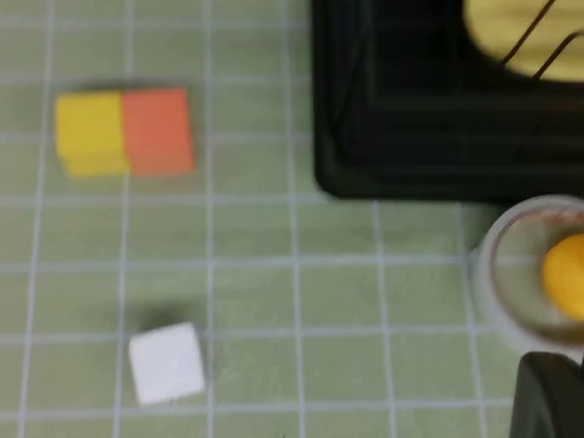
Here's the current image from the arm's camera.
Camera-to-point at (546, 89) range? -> 45.7 cm
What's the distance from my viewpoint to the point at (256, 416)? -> 39.5 cm
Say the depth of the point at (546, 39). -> 43.3 cm
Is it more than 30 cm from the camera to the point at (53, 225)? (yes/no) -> Yes
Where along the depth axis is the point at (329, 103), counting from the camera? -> 43.8 cm
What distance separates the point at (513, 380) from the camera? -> 40.9 cm
